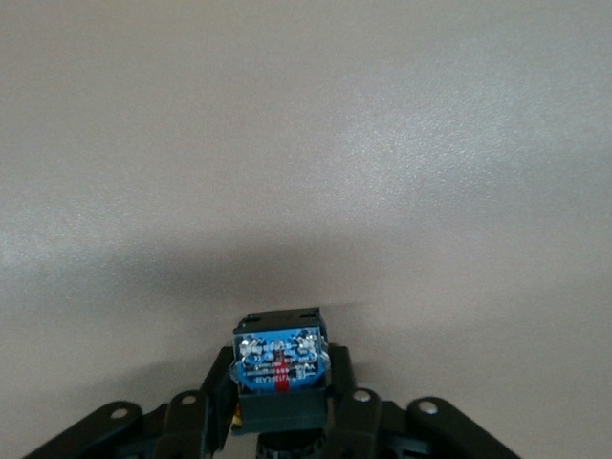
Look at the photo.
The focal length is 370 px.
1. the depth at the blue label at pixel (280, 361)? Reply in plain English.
The distance from the camera to the blue label at pixel (280, 361) is 13.3 centimeters.
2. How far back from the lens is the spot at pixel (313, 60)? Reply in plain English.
The spot at pixel (313, 60) is at a depth of 15.6 centimeters.
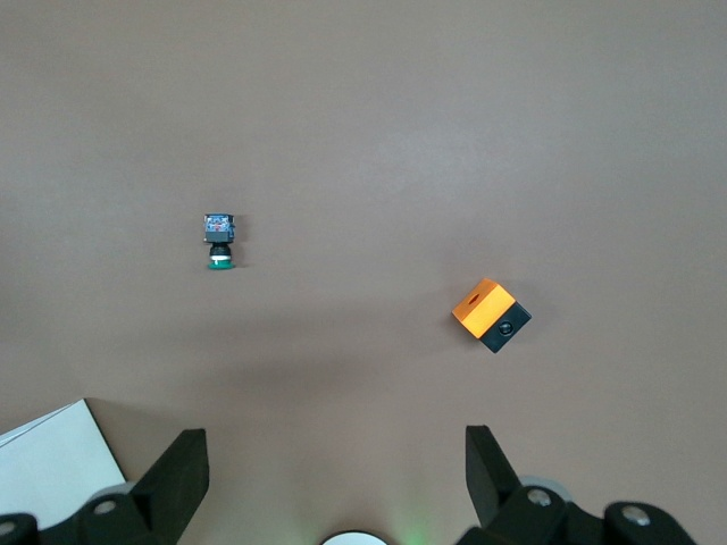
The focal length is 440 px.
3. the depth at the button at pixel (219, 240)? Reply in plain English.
The distance from the camera to the button at pixel (219, 240) is 62.3 centimeters.
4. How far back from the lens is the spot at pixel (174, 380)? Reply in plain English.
The spot at pixel (174, 380) is at a depth of 67.9 centimeters.
